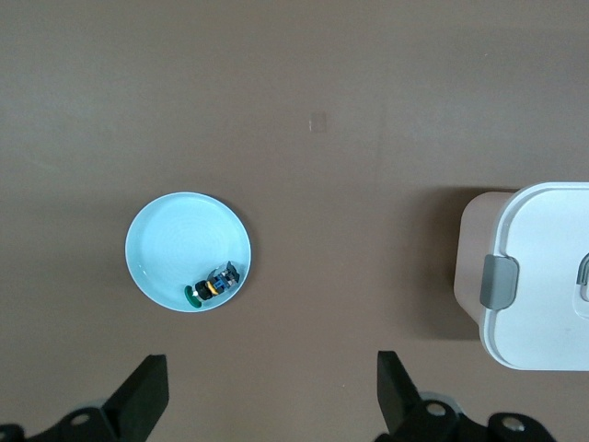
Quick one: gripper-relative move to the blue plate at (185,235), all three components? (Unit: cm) Move 16.0 centimeters left, 1.4 centimeters up and 37.7 centimeters forward.
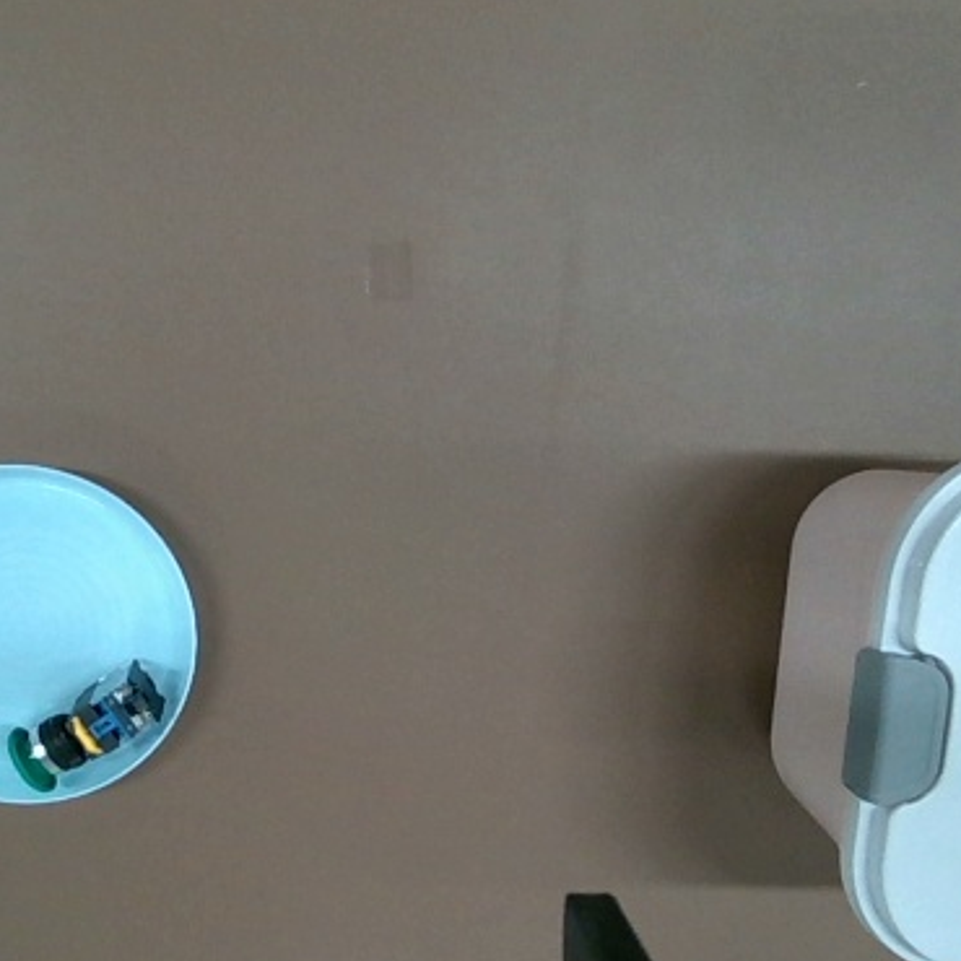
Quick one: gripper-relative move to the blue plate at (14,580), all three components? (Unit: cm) Move 16.4 centimeters left, 0.7 centimeters up and 37.6 centimeters forward.
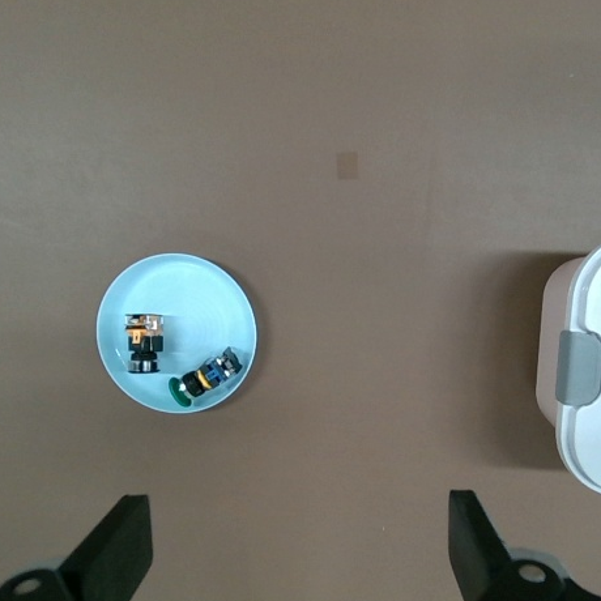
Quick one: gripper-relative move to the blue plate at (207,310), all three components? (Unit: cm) Move 13.8 centimeters left, 2.8 centimeters up and 42.7 centimeters forward.
